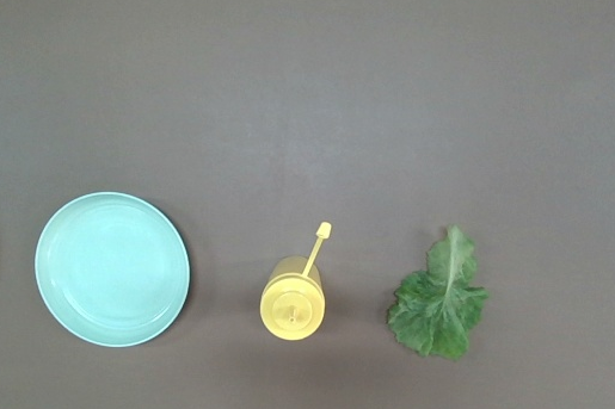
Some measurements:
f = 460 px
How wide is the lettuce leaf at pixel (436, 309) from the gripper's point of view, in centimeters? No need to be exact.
13cm
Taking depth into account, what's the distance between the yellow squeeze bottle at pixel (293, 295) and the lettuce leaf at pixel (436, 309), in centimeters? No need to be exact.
24cm
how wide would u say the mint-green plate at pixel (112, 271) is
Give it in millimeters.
196mm
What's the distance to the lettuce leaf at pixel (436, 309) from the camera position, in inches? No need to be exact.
23in
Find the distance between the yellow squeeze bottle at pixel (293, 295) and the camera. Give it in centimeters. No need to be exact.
43cm
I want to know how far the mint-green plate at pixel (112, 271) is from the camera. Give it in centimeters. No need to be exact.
60cm
